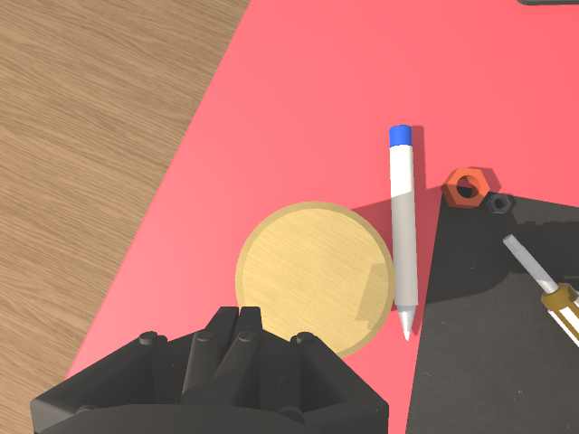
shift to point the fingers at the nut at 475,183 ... Right by 5.7 in / up by 1.2 in
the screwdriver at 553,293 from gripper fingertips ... 9.3 in
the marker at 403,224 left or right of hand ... Right
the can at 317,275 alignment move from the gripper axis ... Right by 1.1 in / up by 0.1 in
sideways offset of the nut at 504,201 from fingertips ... Right by 6.5 in
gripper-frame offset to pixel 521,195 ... Right by 7.1 in / up by 0.8 in / forward by 6.9 in
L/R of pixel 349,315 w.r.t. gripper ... Right
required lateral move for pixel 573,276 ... Right
